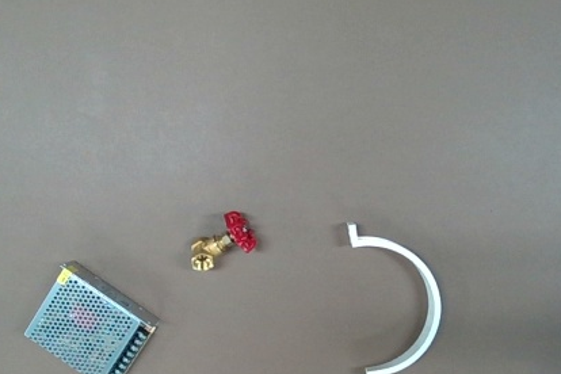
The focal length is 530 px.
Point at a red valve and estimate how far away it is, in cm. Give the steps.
Position in the image: (239, 231)
Edges: (229, 212), (251, 251)
Size in pixels = √((251 − 229)² + (251 − 212)²) = 45 px
Real size ≈ 4.9 cm
Depth = focal length × real size / size in pixels = 530 × 4.9 / 45 = 57.7 cm
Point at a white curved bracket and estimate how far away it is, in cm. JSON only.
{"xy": [418, 350], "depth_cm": 60.2}
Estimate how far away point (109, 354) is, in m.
0.634
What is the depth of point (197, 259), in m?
0.599
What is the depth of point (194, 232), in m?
0.625
